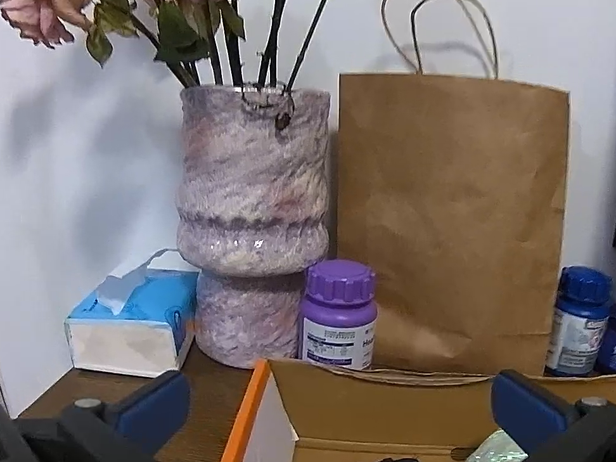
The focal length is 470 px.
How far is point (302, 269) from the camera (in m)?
0.38
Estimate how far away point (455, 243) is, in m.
0.39
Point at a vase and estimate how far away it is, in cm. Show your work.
Location: (251, 202)
Opposite edges: (251, 277), (254, 88)
Span in the image = √((254 − 251)² + (277 − 88)²) = 189 px
Real span ≈ 14.4 cm
Distance from the camera = focal length × real span ÷ span in the image = 470 × 14.4 ÷ 189 = 35.8 cm
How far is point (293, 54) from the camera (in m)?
0.43
